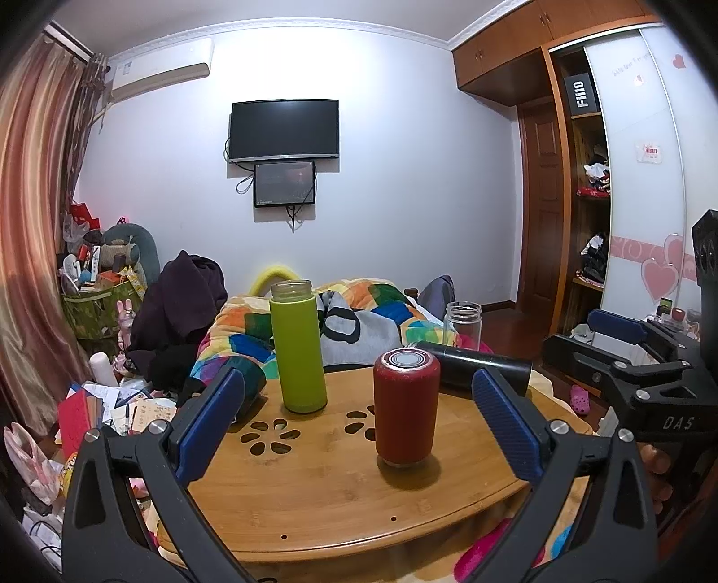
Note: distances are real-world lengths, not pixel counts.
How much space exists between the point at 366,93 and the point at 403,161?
23.94 inches

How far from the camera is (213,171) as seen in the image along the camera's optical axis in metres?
1.553

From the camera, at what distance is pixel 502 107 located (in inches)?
78.50

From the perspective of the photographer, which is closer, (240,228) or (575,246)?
(575,246)

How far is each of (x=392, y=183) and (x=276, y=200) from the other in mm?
844

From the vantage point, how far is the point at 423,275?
2171mm

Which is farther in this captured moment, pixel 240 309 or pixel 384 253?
pixel 384 253

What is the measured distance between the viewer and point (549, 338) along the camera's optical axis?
11.9 cm

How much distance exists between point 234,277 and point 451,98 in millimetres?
2265

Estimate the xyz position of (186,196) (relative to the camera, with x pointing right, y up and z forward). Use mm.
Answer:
(-1180, 636, 1537)

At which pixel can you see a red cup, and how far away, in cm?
[406,411], 21.9 cm

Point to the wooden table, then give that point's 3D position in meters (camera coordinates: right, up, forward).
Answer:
(323, 498), at (-0.035, -0.202, 0.210)

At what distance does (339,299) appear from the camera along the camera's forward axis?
82.4 cm

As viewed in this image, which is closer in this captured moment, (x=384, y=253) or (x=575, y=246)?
(x=575, y=246)

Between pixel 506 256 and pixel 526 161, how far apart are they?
0.969 m

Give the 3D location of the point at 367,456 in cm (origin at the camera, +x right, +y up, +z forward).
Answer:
(0.9, -18.8, 27.0)

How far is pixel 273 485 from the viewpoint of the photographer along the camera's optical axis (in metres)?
0.221

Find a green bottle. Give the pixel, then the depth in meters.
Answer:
[299,345], 0.340 meters

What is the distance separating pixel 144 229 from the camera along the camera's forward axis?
1.432 meters

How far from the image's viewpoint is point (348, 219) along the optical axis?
6.225 feet
